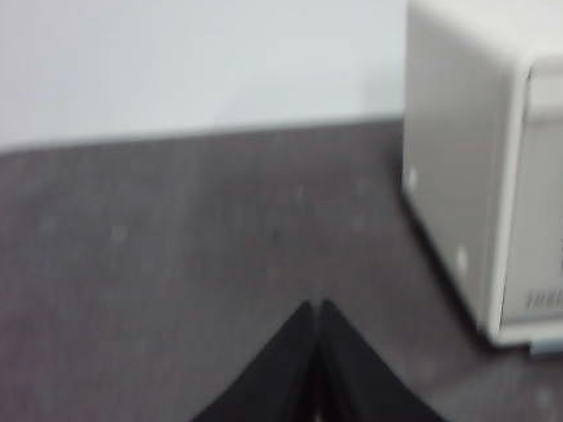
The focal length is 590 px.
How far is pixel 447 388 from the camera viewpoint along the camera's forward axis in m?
0.365

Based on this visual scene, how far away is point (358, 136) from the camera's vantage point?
73.2cm

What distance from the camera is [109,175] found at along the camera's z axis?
681 millimetres

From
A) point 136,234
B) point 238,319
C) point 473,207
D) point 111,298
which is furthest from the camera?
point 136,234

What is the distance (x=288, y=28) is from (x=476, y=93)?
43.0cm

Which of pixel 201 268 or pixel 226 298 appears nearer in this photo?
pixel 226 298

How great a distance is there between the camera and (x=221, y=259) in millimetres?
514

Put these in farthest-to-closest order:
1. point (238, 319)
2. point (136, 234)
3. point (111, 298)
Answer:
point (136, 234)
point (111, 298)
point (238, 319)

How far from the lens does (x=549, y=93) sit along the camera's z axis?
0.274 metres

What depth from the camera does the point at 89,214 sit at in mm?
601

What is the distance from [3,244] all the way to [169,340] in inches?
8.90

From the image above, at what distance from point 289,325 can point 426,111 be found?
342mm

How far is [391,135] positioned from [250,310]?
360 millimetres

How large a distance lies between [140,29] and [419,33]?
0.393 m

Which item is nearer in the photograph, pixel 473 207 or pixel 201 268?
pixel 473 207

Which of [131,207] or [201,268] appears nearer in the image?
[201,268]

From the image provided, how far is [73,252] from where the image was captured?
54.0 centimetres

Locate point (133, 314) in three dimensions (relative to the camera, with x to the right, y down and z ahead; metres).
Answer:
(-0.110, 0.077, 0.457)

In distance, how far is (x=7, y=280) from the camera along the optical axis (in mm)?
510

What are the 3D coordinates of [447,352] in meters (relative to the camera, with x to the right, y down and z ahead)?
(0.110, 0.093, 0.393)

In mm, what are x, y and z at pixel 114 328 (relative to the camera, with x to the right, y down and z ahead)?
(-120, 84, 444)

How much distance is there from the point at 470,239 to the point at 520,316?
53 mm

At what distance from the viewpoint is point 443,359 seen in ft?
1.269
